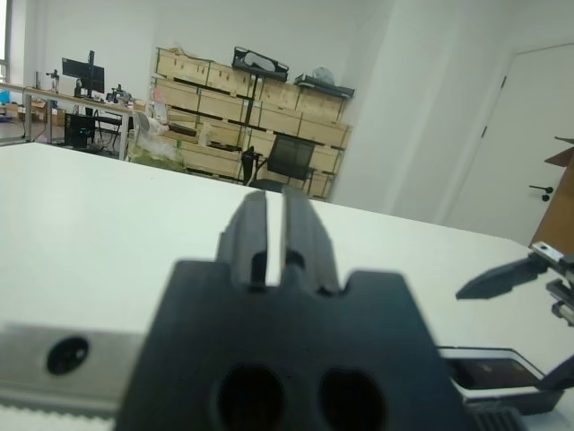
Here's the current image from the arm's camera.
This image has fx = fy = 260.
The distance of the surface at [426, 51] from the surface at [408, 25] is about 0.30 m.
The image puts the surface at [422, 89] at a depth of 2.61 m.
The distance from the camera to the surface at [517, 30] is 2.35 m.
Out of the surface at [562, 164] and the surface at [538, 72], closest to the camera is the surface at [562, 164].
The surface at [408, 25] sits 2.48 m from the camera.
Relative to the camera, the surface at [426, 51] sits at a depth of 2.52 m.
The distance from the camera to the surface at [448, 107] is 2.62 m.
